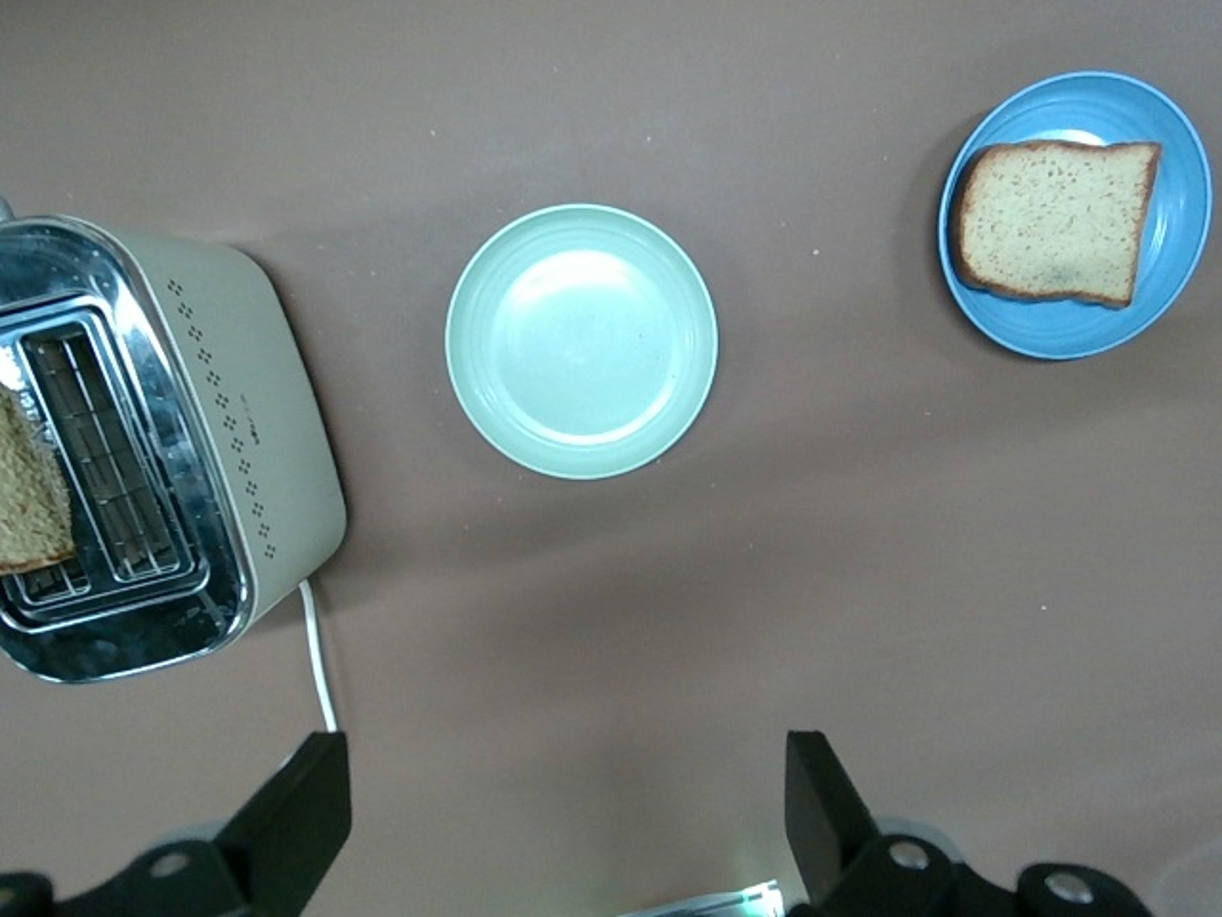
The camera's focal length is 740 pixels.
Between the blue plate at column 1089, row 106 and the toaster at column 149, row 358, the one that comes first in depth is the toaster.
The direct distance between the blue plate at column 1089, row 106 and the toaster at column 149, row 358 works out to 637mm.
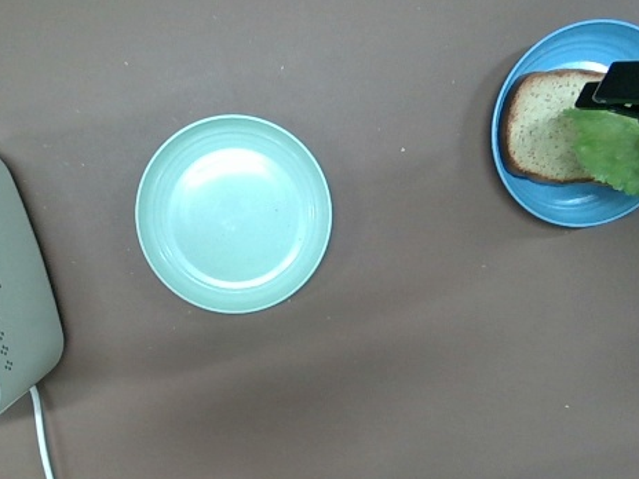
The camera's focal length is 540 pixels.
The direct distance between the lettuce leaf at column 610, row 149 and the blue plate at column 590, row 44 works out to 118mm.
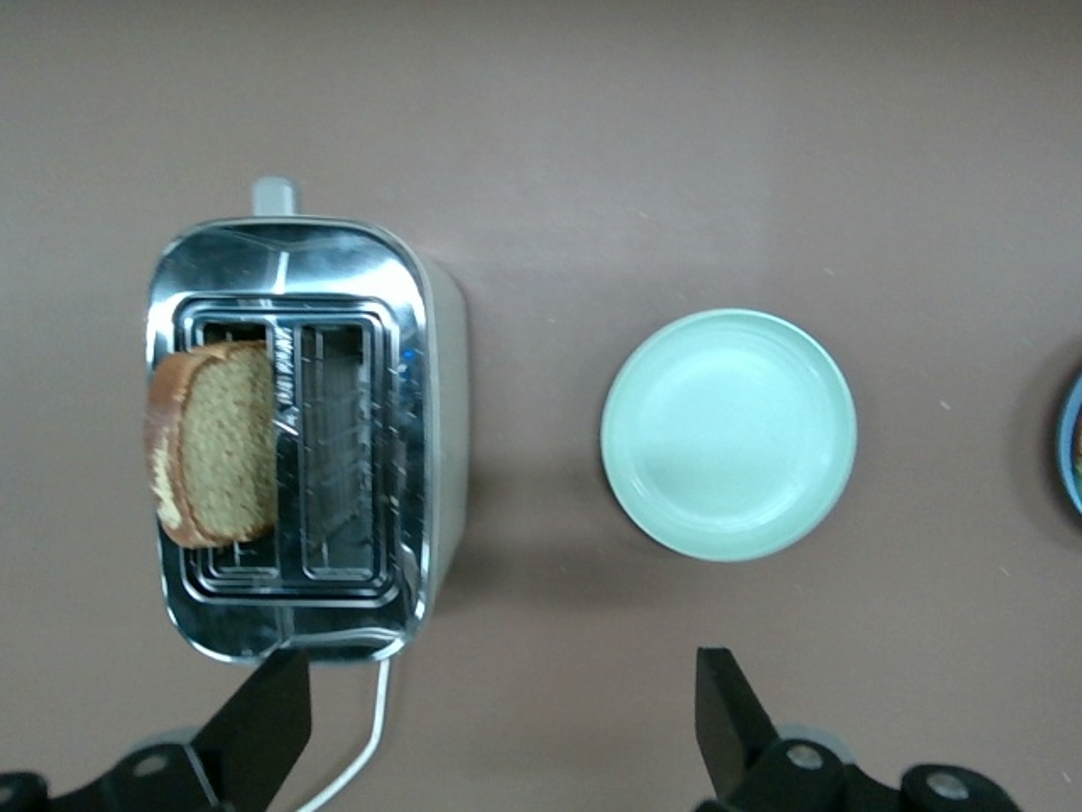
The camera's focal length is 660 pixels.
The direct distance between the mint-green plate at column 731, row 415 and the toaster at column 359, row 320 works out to 314mm.
